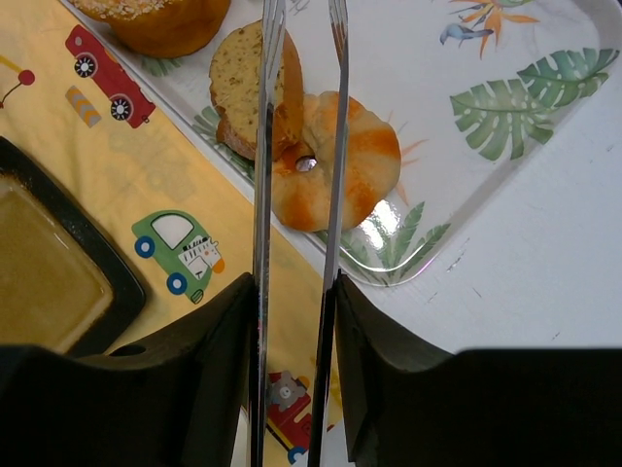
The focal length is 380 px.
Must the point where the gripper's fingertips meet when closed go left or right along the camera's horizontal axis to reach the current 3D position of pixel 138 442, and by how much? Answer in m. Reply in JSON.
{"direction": "left", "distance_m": 0.019}

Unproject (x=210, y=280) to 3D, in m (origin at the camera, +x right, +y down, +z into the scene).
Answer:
(-0.087, 0.036, 0.329)

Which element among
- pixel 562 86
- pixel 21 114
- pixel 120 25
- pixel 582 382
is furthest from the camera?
pixel 21 114

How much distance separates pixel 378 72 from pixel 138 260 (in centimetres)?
26.1

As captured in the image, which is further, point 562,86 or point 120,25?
point 562,86

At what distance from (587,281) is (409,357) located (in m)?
0.33

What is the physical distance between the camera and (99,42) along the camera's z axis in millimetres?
331

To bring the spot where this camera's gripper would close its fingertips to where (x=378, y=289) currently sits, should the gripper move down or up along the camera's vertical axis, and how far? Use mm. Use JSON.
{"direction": "down", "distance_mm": 26}

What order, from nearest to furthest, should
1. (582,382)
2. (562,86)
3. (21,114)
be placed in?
1. (582,382)
2. (562,86)
3. (21,114)

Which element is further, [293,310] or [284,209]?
[293,310]

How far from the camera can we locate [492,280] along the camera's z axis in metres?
0.32

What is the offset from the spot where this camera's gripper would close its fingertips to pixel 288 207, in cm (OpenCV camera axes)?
(-1.1, -4.0, 13.3)

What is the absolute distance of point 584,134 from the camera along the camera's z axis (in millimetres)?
317

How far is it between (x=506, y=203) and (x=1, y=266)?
0.44 m

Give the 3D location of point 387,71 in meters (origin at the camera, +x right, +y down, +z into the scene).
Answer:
(0.064, -0.140, 0.317)

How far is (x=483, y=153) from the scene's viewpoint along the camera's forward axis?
0.32 metres

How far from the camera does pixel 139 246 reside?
331 mm

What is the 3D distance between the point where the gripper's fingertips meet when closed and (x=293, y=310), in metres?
0.18

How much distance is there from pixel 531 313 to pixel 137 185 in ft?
1.17

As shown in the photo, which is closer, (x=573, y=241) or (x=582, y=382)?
(x=582, y=382)

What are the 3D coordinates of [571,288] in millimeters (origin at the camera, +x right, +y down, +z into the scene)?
(221, 42, 320)

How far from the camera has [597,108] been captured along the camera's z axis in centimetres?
31.4

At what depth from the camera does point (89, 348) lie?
31.2cm

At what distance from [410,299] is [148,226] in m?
0.23

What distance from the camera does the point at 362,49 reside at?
1.042 feet

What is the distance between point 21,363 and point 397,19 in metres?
0.36

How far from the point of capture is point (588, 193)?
1.045 ft
